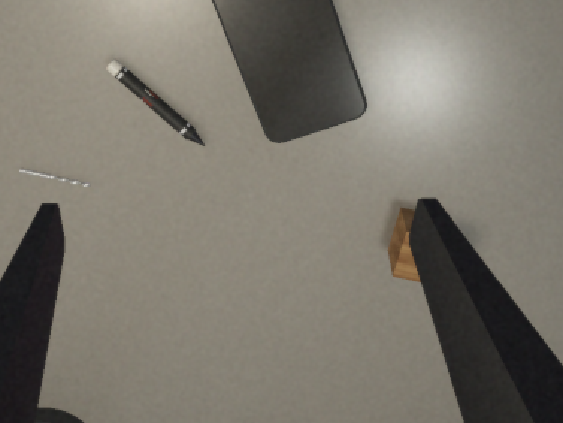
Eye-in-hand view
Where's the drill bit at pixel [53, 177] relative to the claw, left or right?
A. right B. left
B. left
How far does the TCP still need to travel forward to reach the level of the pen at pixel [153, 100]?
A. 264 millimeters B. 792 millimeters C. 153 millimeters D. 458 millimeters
A. 264 millimeters
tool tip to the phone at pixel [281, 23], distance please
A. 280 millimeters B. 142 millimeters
A. 280 millimeters
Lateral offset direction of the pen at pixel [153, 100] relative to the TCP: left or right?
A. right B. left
B. left
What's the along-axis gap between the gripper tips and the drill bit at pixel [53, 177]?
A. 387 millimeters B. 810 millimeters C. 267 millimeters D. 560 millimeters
C. 267 millimeters
